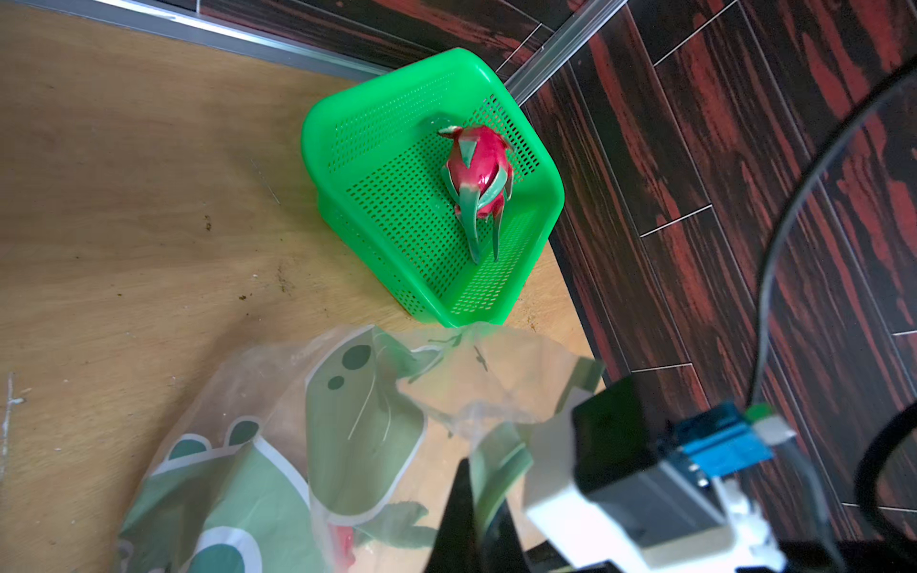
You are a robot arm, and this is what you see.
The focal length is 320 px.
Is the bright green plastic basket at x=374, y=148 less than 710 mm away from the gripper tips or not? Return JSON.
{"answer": true}

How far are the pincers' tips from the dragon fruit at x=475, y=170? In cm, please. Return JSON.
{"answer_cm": 37.8}

